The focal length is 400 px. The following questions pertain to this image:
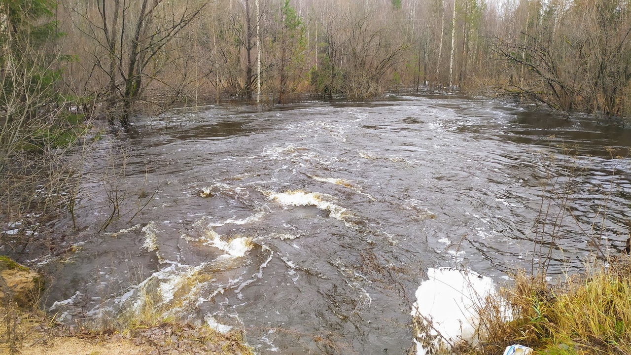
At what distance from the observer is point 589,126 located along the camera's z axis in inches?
617

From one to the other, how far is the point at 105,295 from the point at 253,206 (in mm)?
3452

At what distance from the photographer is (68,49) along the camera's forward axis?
12219 millimetres

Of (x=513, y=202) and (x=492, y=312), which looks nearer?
(x=492, y=312)

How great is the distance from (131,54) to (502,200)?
12.9 m

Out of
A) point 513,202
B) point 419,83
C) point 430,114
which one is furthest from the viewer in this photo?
point 419,83

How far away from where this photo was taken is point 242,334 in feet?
14.3

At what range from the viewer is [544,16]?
27312mm

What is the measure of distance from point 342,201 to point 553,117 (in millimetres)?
15011

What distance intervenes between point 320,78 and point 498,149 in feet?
52.5

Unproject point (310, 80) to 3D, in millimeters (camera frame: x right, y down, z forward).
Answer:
(-308, -6399, 26484)

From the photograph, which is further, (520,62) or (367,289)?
(520,62)

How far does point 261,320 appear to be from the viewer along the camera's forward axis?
463 cm

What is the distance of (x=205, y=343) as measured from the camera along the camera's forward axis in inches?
154

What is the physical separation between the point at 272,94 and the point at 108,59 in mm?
11228

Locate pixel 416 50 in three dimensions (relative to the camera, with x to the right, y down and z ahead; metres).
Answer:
(9.48, -11.94, 37.91)

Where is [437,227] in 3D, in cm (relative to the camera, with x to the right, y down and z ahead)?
(212, 86, 702)

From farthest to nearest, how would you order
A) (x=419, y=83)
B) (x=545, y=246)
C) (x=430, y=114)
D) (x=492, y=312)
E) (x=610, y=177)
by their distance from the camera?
1. (x=419, y=83)
2. (x=430, y=114)
3. (x=610, y=177)
4. (x=545, y=246)
5. (x=492, y=312)

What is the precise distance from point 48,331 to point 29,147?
6.15 meters

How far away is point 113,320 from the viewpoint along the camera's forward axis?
4.45 meters

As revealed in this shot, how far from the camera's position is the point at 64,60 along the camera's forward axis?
11453mm

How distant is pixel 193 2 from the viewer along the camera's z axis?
51.2 ft

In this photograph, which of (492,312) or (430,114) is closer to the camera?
(492,312)
